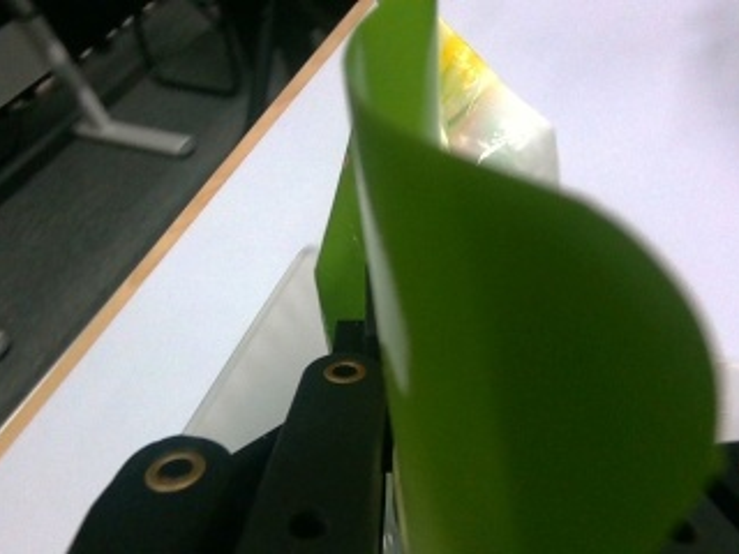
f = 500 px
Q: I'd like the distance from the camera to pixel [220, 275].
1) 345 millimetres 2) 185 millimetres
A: 1
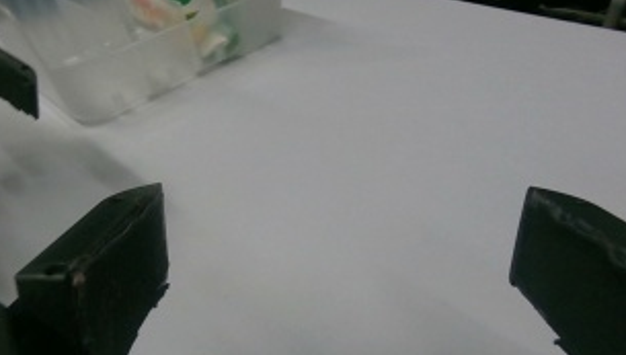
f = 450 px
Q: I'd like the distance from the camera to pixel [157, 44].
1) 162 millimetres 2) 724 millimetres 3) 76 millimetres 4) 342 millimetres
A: 4
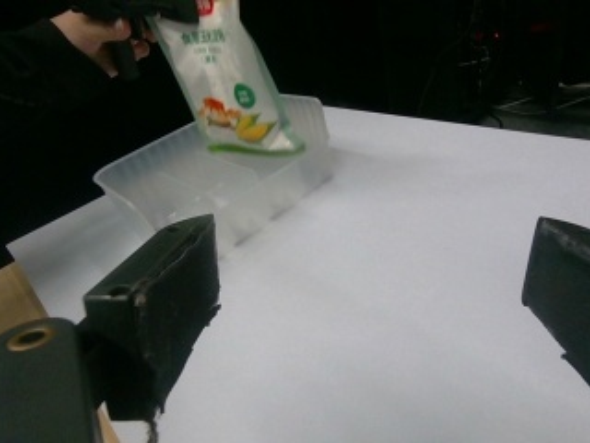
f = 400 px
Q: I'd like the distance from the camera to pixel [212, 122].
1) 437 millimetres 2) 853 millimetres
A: 1
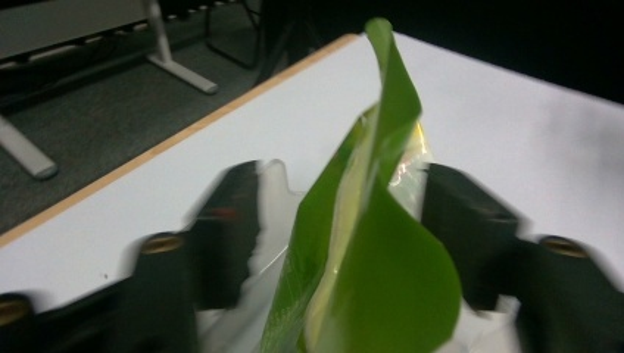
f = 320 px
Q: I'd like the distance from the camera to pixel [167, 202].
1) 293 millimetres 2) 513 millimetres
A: 1
